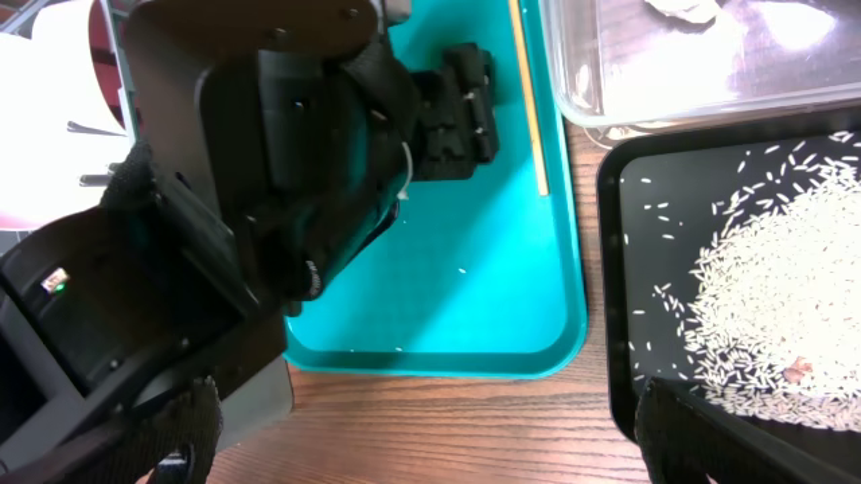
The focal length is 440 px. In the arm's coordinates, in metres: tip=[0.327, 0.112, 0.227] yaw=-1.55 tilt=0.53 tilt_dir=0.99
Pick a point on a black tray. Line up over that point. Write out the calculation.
Black tray: pixel (697, 179)
Spot straight below the gripper: (570, 251)
Offset right in the picture ≈ 0.071 m
Offset up in the picture ≈ 0.048 m
Picture right, in the arm's axes = (cos(yaw), sin(yaw)) = (cos(-1.55), sin(-1.55)) = (0.021, -1.000)
Picture up, in the arm's axes = (-sin(yaw), cos(yaw)) = (1.000, 0.021)
Move = offset right × picture right + offset up × picture up = 0.071 × (0.021, -1.000) + 0.048 × (1.000, 0.021) = (0.049, -0.070) m
New position = tip + move = (0.327, 0.112) + (0.049, -0.070) = (0.376, 0.042) m
Distance to move = √(0.049² + (-0.070)²) = 0.085 m
Already lined up (within 0.02 m)? 0.085 ≥ 0.02, so no
